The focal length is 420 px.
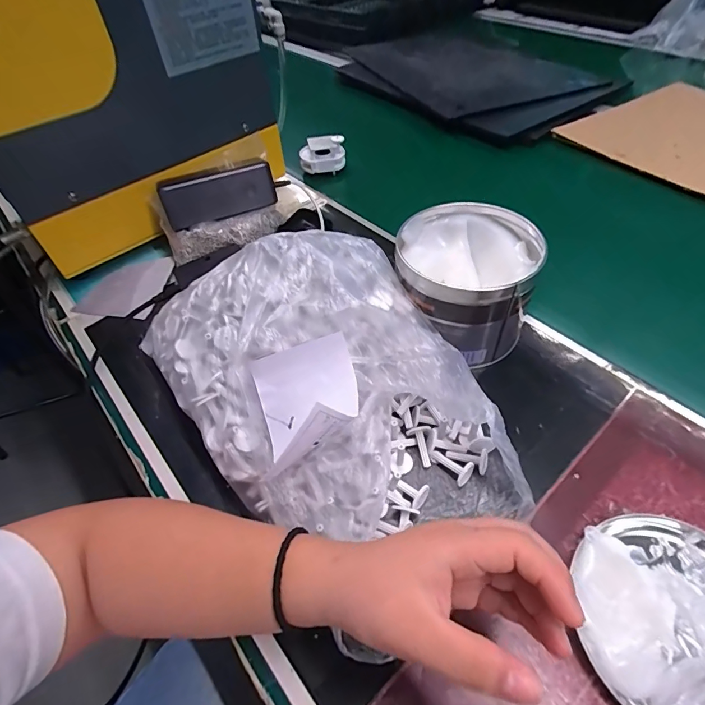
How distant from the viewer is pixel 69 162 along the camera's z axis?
17.36 inches

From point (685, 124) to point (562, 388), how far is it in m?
0.654

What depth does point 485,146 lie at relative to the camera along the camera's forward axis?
0.720 m

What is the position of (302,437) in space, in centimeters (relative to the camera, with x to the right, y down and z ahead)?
(-3.3, 5.5, 27.3)

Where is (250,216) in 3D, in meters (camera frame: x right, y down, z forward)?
(-0.121, -0.162, 0.502)

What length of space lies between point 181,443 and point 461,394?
24.4 cm

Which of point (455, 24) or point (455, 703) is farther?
point (455, 24)

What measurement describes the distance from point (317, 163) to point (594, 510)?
1.897 ft

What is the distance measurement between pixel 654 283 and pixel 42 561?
2.691ft

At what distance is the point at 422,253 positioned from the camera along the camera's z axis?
0.408 meters

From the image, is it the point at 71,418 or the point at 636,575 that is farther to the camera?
the point at 71,418

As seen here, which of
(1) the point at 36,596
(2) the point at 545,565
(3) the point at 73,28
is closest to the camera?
(2) the point at 545,565

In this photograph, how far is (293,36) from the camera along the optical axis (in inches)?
44.17

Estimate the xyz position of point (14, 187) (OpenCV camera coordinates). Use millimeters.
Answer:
(-354, -173, 438)

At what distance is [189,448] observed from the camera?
370 millimetres

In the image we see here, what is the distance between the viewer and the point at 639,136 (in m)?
0.711

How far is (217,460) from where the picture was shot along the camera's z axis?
324 mm

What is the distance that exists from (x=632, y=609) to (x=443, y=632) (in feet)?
0.499

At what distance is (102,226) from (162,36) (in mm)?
211

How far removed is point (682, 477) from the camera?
0.332 m

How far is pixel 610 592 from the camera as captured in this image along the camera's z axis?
10.50 inches

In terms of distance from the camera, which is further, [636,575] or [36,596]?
[636,575]

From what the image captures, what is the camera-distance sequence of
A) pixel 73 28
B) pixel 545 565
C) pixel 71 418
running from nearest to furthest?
pixel 545 565
pixel 73 28
pixel 71 418
